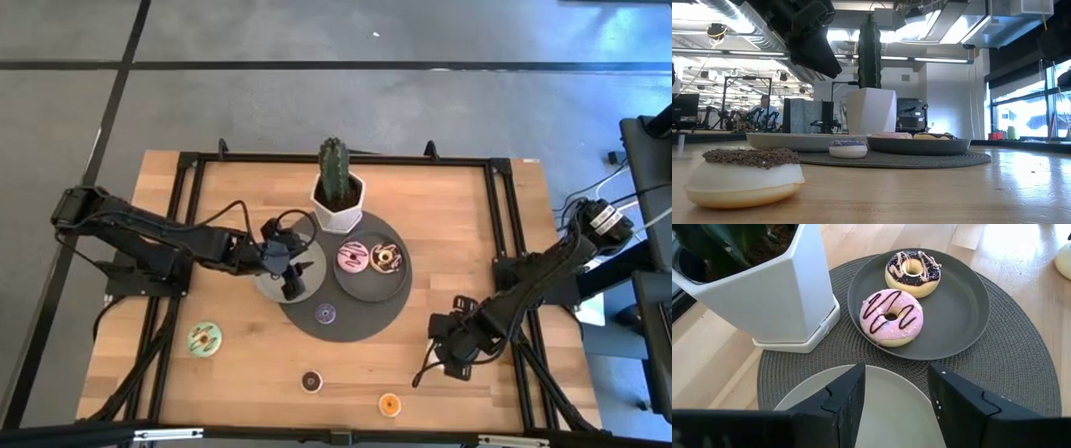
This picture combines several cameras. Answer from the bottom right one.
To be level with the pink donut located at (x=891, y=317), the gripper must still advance 16.0 centimeters.
